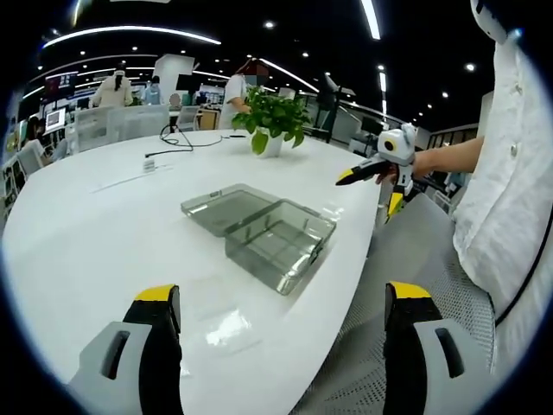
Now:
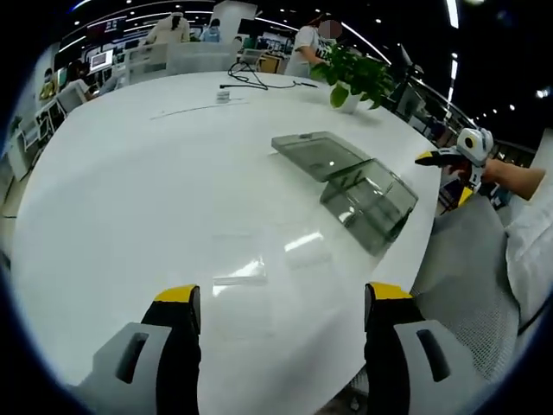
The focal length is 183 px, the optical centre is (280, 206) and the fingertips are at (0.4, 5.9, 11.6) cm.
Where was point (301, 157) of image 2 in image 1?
[206, 217]
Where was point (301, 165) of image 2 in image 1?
[205, 225]
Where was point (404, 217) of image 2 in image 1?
[313, 250]
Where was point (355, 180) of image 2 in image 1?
[266, 225]
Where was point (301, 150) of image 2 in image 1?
[209, 209]
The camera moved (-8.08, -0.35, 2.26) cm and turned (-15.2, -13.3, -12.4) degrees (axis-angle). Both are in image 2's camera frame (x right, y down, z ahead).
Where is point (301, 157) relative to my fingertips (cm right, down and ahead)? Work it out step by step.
Match in image 1: (206, 217)
Lens distortion: too large to triangulate
Depth: about 27.8 cm
Right of the camera: about 3.3 cm
Down from the camera: about -7.7 cm
Offset = (right, down, depth) - fingertips = (3.3, -7.7, 27.8) - (0.4, 5.9, 11.6) = (2.9, -13.6, 16.2) cm
Would closing now pinch that exact spot? no
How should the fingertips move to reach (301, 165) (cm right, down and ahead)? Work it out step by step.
Match in image 1: (205, 225)
Lens distortion: too large to triangulate
Depth: about 25.7 cm
Right of the camera: about 2.9 cm
Down from the camera: about -5.9 cm
Offset = (right, down, depth) - fingertips = (2.9, -5.9, 25.7) - (0.4, 5.9, 11.6) = (2.5, -11.8, 14.1) cm
Would closing now pinch that exact spot? no
